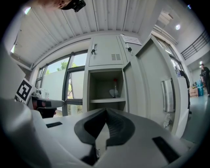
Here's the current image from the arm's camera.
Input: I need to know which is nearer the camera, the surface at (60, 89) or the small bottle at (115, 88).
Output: small bottle at (115, 88)
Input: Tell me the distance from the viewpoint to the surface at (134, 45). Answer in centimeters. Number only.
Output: 37.2
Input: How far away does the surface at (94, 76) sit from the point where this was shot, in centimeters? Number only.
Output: 49.4
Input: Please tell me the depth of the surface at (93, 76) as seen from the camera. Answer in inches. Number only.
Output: 18.7
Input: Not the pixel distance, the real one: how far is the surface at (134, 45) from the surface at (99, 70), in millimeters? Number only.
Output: 429
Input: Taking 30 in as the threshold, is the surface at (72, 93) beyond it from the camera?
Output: Yes
